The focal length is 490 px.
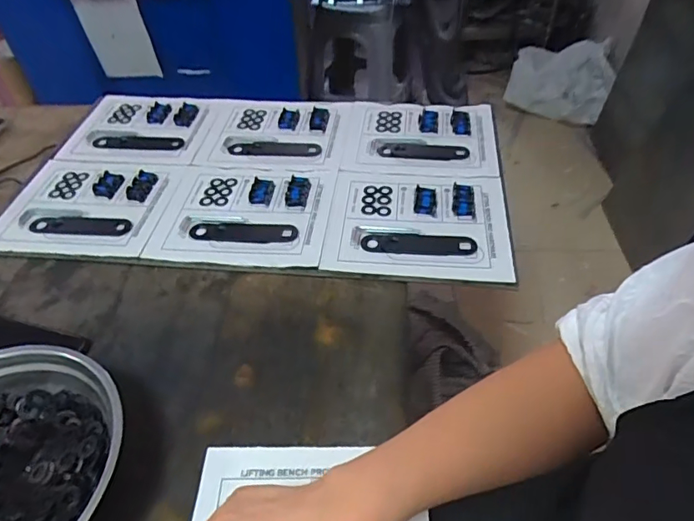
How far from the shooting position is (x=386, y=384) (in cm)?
48.9

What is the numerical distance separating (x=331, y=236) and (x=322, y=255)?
0.123ft

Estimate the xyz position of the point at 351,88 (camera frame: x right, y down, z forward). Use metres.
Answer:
(0.021, -0.788, 2.272)

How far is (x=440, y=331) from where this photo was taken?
3.886 ft

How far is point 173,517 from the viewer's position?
40.7 cm

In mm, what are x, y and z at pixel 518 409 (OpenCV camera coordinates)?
(120, 104, 345)

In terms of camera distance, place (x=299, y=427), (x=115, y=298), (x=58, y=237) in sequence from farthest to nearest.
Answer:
(x=58, y=237) > (x=115, y=298) > (x=299, y=427)

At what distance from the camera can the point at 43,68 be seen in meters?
1.66

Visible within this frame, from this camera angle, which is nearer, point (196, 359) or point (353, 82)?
point (196, 359)

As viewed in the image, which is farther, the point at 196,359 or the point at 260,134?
the point at 260,134

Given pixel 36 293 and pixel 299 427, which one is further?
pixel 36 293

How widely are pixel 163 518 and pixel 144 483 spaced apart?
0.113 feet

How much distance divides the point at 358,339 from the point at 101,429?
253mm

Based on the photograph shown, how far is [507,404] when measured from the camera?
0.35 meters

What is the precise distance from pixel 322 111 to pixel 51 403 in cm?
57.8

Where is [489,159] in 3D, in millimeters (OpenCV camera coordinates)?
(206, -145, 715)

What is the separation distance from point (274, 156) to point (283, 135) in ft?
0.18

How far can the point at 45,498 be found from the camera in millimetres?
403

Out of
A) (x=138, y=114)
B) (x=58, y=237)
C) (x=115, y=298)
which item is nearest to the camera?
(x=115, y=298)

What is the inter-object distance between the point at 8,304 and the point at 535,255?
4.741 feet

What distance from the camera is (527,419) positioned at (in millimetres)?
345

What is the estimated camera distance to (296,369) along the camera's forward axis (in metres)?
0.50

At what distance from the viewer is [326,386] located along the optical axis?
0.48 m
